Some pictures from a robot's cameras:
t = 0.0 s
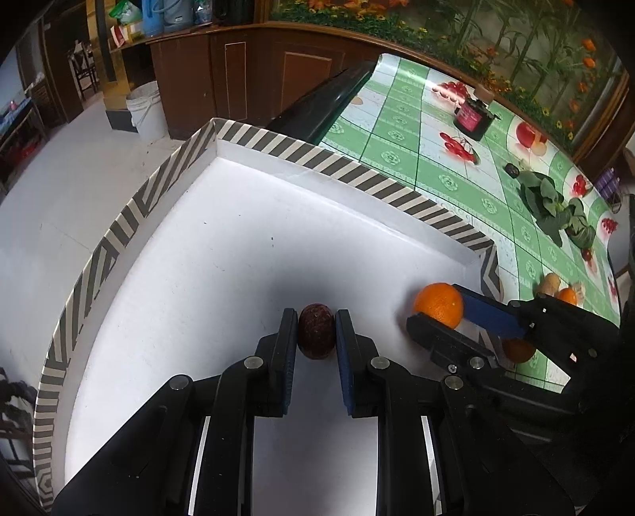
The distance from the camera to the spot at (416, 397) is 0.060 m.
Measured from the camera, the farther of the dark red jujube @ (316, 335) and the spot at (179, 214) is the spot at (179, 214).
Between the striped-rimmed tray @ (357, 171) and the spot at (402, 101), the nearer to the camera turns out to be the striped-rimmed tray @ (357, 171).
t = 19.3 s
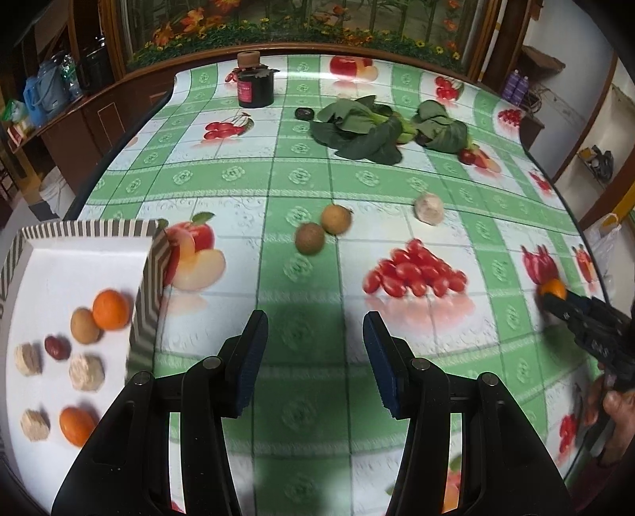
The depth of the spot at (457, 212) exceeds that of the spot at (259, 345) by 0.127 m.
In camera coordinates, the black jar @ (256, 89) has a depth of 0.287 m.
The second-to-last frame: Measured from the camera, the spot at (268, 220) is 0.152 m away.
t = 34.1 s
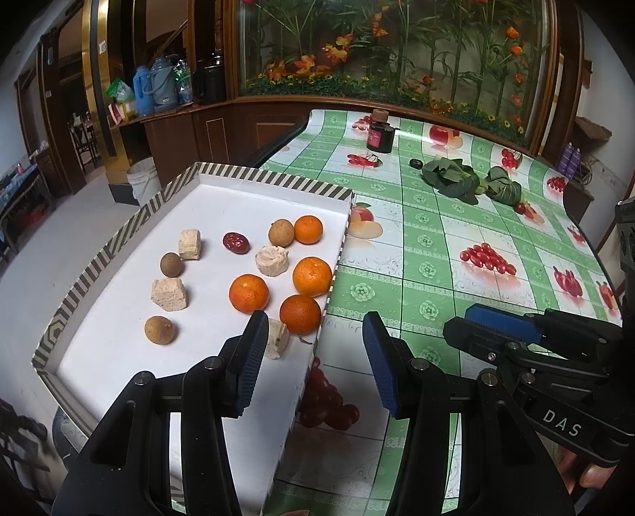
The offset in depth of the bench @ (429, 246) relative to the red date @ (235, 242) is 0.042 m.
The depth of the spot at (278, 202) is 0.304 m.
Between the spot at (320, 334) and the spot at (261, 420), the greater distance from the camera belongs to the spot at (320, 334).
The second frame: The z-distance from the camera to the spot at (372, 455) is 0.112 m.
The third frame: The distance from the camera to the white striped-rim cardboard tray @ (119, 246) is 0.198 m.
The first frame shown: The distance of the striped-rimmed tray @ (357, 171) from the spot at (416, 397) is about 0.134 m.
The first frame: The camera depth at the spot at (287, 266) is 0.142 m.
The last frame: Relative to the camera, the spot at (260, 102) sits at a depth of 1.109 m.
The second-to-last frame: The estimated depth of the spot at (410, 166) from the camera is 0.258 m.
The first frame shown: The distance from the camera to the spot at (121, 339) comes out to 0.099 m.
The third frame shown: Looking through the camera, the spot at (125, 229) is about 0.201 m away.
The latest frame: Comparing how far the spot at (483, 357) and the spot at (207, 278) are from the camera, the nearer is the spot at (483, 357).
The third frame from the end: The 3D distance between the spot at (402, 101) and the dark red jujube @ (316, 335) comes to 0.379 m.
